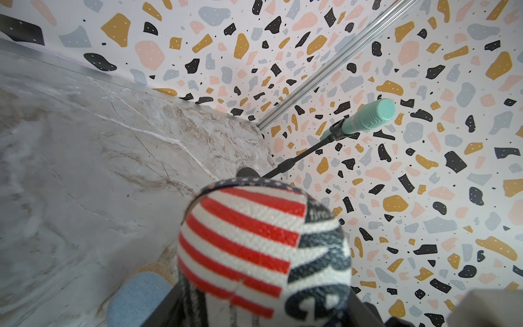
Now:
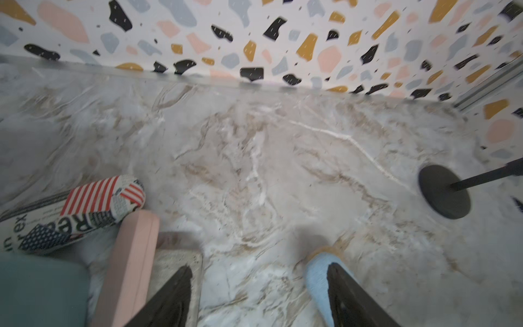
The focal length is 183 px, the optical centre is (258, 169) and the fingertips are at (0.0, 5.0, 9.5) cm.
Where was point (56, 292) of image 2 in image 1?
out of view
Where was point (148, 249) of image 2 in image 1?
out of view
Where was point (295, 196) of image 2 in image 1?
[102, 213]
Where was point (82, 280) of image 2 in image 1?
out of view
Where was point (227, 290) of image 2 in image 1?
out of view
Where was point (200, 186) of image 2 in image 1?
out of view
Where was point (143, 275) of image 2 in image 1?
out of view
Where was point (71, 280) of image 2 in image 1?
out of view
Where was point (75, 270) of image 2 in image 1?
out of view
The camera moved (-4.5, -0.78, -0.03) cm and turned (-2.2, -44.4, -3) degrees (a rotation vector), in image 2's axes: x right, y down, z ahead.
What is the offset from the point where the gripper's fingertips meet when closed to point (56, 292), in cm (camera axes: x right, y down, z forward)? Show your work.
Match in image 1: out of view, so can't triangulate
Estimated depth ≈ 17.3 cm
Right of the camera ≈ -19.2 cm
Down from the camera ≈ 10.8 cm
Offset = (right, down, depth) - fingertips = (-19.2, 10.8, 17.3) - (0.0, 5.0, 9.5) = (-19.2, 5.8, 7.8) cm
Is that point where the fingertips would close? no
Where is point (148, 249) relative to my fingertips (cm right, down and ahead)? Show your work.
Match in image 1: out of view, so can't triangulate
Estimated depth ≈ 20.6 cm
Right of the camera ≈ -12.3 cm
Down from the camera ≈ 8.4 cm
Offset = (right, down, depth) - fingertips = (-12.3, 8.4, 20.6) - (0.0, 5.0, 9.5) = (-12.3, 3.4, 11.1) cm
Is that point where the fingertips would close? no
